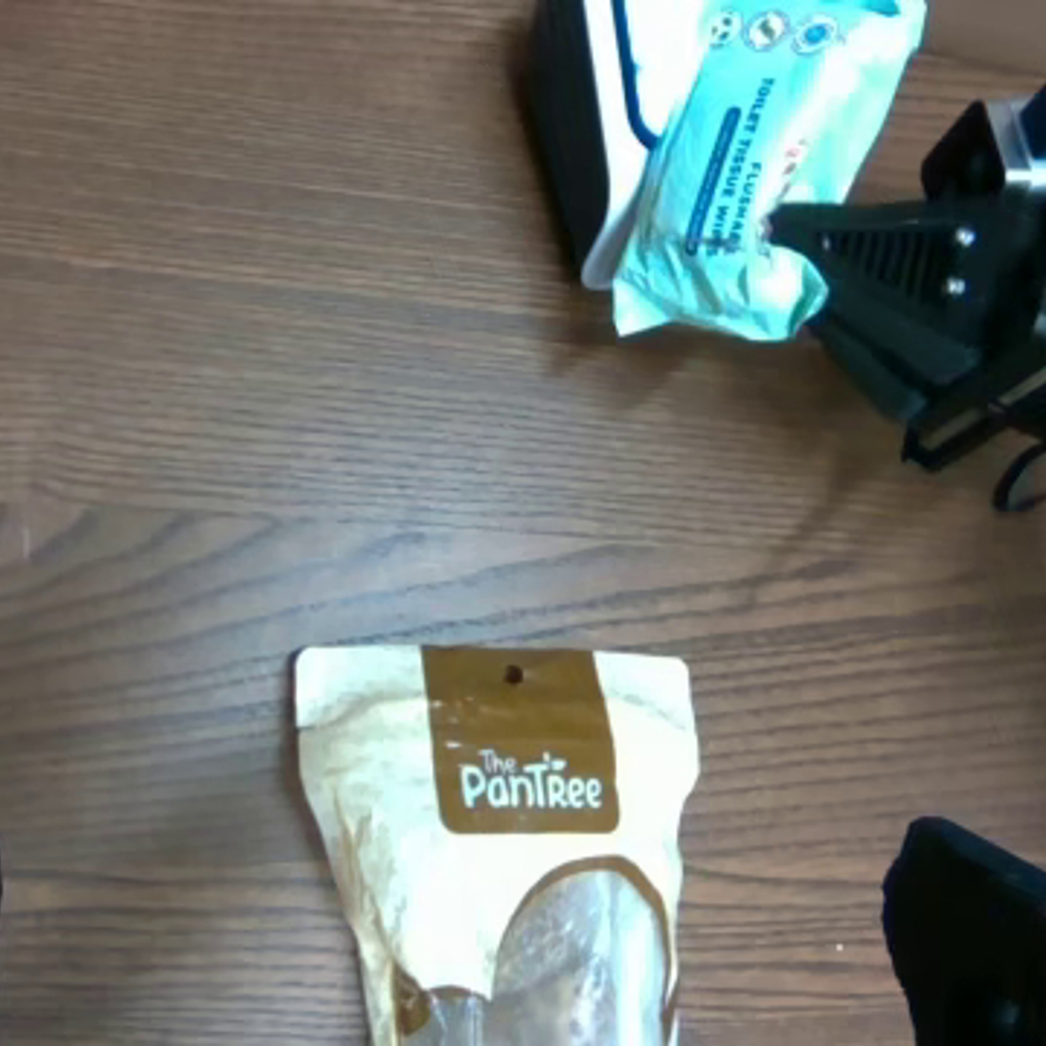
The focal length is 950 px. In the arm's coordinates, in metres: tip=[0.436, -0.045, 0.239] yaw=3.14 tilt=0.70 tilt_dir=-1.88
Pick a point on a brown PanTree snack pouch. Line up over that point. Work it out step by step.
Brown PanTree snack pouch: pixel (498, 759)
Going straight down, the gripper lands at: (258, 762)
Offset right in the image ≈ 0.077 m
Offset up in the image ≈ 0.002 m
Image right, in the arm's axes = (cos(yaw), sin(yaw)) = (cos(3.14), sin(3.14)) = (-1.000, 0.002)
Image up, in the arm's axes = (-sin(yaw), cos(yaw)) = (-0.002, -1.000)
Move = offset right * image right + offset up * image up = 0.077 * (-1.000, 0.002) + 0.002 * (-0.002, -1.000) = (-0.077, -0.002) m
Target = tip + move = (0.436, -0.045) + (-0.077, -0.002) = (0.359, -0.047) m
Length of the move = sqrt((-0.077)^2 + (-0.002)^2) = 0.077 m
Already lined up (within 0.02 m)? 0.077 >= 0.02, so no
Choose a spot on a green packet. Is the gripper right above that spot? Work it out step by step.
Green packet: pixel (774, 126)
Going straight down, the gripper lands at: (258, 762)
Offset right in the image ≈ 0.149 m
Offset up in the image ≈ 0.203 m
Image right, in the arm's axes = (cos(yaw), sin(yaw)) = (cos(3.14), sin(3.14)) = (-1.000, 0.002)
Image up, in the arm's axes = (-sin(yaw), cos(yaw)) = (-0.002, -1.000)
Move = offset right * image right + offset up * image up = 0.149 * (-1.000, 0.002) + 0.203 * (-0.002, -1.000) = (-0.149, -0.203) m
Target = tip + move = (0.436, -0.045) + (-0.149, -0.203) = (0.287, -0.248) m
Length of the move = sqrt((-0.149)^2 + (-0.203)^2) = 0.252 m
Lined up (within 0.02 m)? 0.252 >= 0.02, so no
